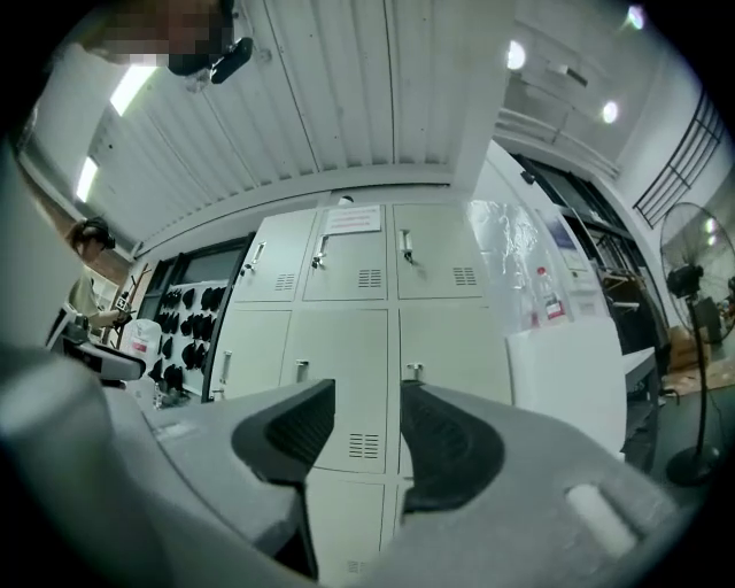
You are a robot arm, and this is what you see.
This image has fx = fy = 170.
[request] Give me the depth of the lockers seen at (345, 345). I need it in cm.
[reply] 44.2 cm
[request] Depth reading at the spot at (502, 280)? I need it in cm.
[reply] 54.2 cm
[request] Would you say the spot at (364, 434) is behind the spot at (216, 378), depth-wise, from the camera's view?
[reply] no
